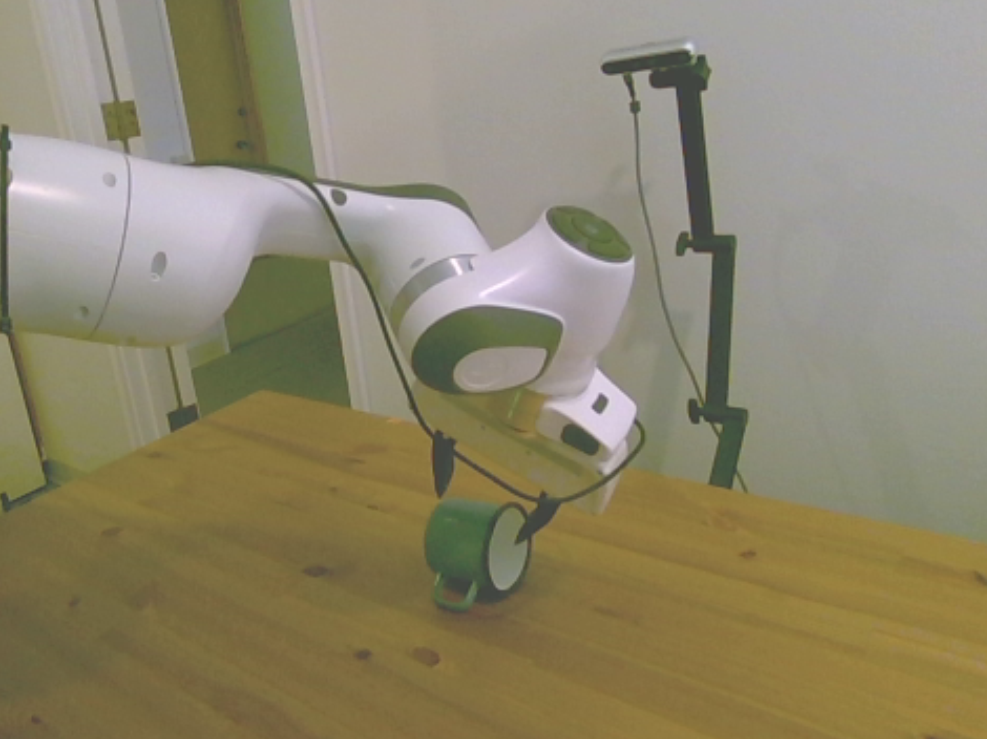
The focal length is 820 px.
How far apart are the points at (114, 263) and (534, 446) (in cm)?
41.3
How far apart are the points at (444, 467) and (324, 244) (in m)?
0.29
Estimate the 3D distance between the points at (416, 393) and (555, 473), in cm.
14.0
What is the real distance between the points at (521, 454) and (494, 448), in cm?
2.6
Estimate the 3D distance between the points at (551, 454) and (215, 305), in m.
0.36
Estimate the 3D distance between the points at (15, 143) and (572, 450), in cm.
46.5
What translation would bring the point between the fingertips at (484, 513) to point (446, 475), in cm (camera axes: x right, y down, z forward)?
-3.8, -4.0, -1.4
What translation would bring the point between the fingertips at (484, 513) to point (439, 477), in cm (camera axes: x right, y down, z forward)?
-4.4, -3.6, -0.7
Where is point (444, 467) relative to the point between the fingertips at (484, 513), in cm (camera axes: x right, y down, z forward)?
-4.0, -4.9, -1.8
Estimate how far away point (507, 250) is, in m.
0.58
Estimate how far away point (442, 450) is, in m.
0.78
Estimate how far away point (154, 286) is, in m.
0.43
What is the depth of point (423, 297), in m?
0.57
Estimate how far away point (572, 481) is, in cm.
69.5
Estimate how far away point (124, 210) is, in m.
0.42
